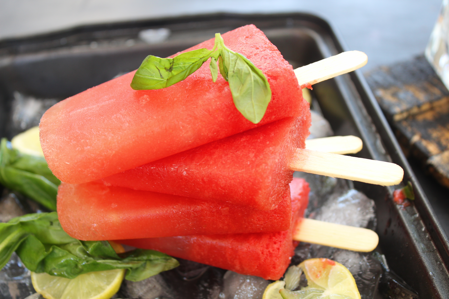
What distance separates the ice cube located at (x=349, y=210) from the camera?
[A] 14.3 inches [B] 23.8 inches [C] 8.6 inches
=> [C]
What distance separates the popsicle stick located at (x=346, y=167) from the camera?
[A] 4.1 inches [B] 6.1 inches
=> [B]
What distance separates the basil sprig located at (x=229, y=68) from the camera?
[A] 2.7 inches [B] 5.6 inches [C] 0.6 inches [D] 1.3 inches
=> [B]
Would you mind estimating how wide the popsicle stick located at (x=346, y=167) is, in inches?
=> 0.3 inches
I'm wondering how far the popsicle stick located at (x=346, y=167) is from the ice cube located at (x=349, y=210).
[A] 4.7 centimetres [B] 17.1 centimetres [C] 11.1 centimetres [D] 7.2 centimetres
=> [D]
